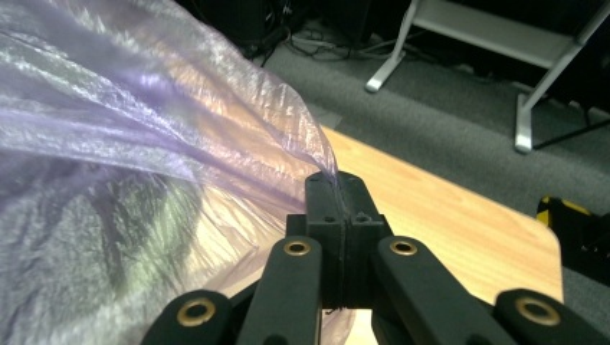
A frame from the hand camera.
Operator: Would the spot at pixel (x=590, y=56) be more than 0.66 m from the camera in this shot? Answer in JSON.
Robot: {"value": true}
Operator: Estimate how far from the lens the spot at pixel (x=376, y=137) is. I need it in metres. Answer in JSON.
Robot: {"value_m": 1.41}
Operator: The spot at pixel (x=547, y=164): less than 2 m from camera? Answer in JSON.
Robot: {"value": true}
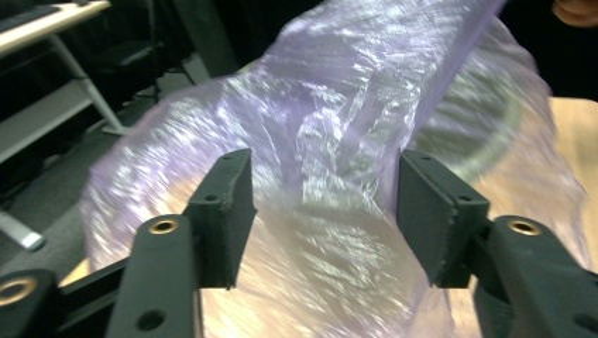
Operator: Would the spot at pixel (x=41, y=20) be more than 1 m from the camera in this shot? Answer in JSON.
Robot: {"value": true}
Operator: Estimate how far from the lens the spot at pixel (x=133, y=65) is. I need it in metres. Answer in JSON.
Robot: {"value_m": 1.71}
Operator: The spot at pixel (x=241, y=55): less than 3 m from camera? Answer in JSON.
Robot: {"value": true}
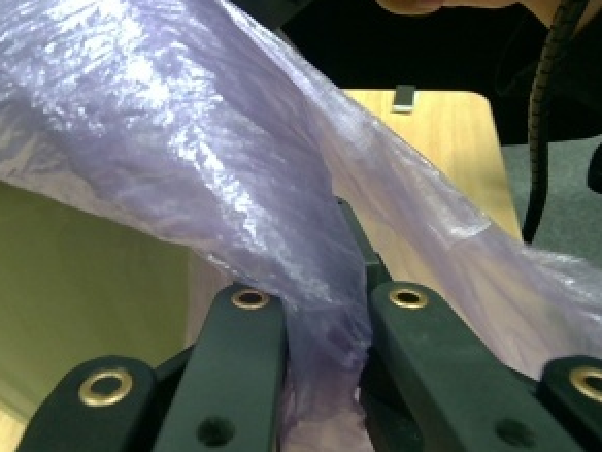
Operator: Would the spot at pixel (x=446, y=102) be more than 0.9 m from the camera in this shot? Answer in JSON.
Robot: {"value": false}
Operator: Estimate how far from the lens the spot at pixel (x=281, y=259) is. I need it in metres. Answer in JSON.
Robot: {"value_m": 0.08}
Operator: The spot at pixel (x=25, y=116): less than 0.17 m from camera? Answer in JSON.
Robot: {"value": true}
